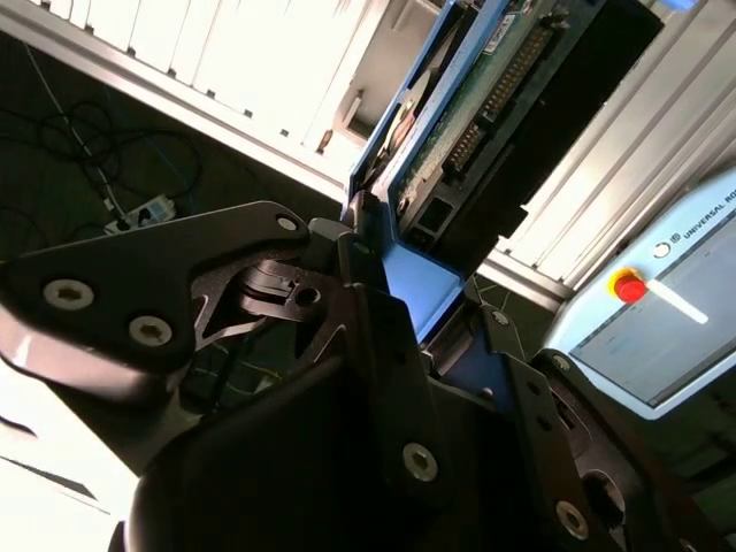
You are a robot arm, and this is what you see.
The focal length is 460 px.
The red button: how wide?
3 cm
